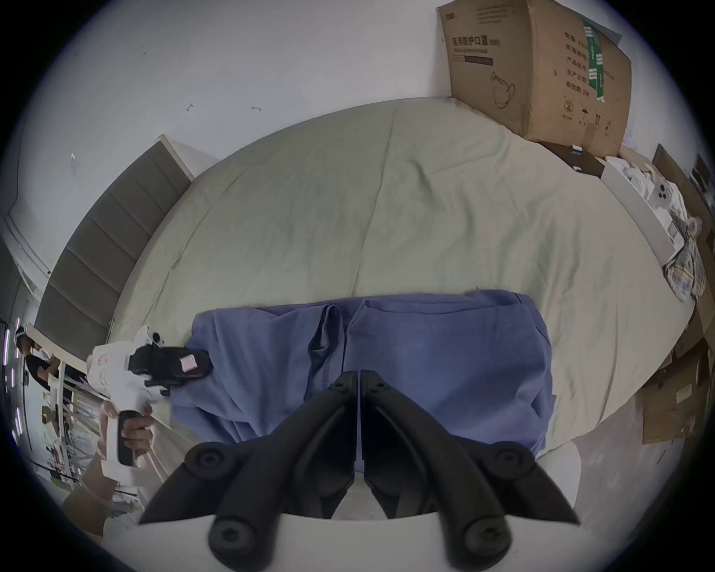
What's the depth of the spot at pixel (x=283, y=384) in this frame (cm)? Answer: 19 cm
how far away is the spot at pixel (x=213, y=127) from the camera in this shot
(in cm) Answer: 73 cm
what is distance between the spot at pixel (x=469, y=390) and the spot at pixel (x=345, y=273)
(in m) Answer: 0.18 m
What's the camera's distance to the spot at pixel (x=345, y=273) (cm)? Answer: 25 cm
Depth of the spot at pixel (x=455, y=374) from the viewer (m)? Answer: 0.16 m
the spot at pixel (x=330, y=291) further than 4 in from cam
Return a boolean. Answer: true
